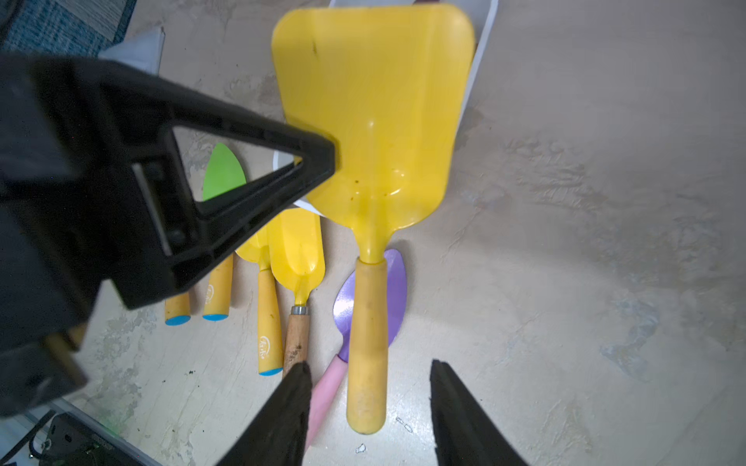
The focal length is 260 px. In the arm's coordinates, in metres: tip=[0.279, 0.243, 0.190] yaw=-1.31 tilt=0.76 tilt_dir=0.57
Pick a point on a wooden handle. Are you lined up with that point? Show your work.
Wooden handle: at (369, 335)
Going straight down, the gripper lands at: (392, 358)
Error right in the picture ≈ -0.011 m
Error up in the picture ≈ 0.010 m
Picture right, in the arm's axes = (cos(yaw), sin(yaw)) = (cos(-1.31), sin(-1.31)) = (0.258, -0.966)
Picture up, in the arm's axes = (-sin(yaw), cos(yaw)) = (0.966, 0.258)
Move = error right × picture right + error up × picture up = -0.011 × (0.258, -0.966) + 0.010 × (0.966, 0.258) = (0.007, 0.013) m
Target = tip + move = (0.279, 0.243) + (0.007, 0.013) = (0.286, 0.256) m
Distance to move = √(0.007² + 0.013²) = 0.015 m
Lined up (within 0.02 m)? 0.015 < 0.02, so yes
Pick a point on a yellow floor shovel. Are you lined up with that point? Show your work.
Yellow floor shovel: at (371, 68)
Going straight down, the gripper lands at: (392, 358)
Error right in the picture ≈ 0.004 m
Error up in the picture ≈ 0.114 m
Picture right, in the arm's axes = (cos(yaw), sin(yaw)) = (cos(-1.31), sin(-1.31)) = (0.258, -0.966)
Picture up, in the arm's axes = (-sin(yaw), cos(yaw)) = (0.966, 0.258)
Move = error right × picture right + error up × picture up = 0.004 × (0.258, -0.966) + 0.114 × (0.966, 0.258) = (0.111, 0.026) m
Target = tip + move = (0.279, 0.243) + (0.111, 0.026) = (0.390, 0.269) m
Distance to move = √(0.111² + 0.026²) = 0.114 m
Lined up (within 0.02 m)? 0.114 ≥ 0.02, so no
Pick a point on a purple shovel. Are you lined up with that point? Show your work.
Purple shovel: at (325, 390)
Going straight down, the gripper lands at: (392, 358)
Error right in the picture ≈ -0.091 m
Error up in the picture ≈ -0.052 m
Picture right, in the arm's axes = (cos(yaw), sin(yaw)) = (cos(-1.31), sin(-1.31)) = (0.258, -0.966)
Picture up, in the arm's axes = (-sin(yaw), cos(yaw)) = (0.966, 0.258)
Move = error right × picture right + error up × picture up = -0.091 × (0.258, -0.966) + (-0.052) × (0.966, 0.258) = (-0.074, 0.074) m
Target = tip + move = (0.279, 0.243) + (-0.074, 0.074) = (0.205, 0.317) m
Distance to move = √((-0.074)² + 0.074²) = 0.105 m
Lined up (within 0.02 m)? 0.105 ≥ 0.02, so no
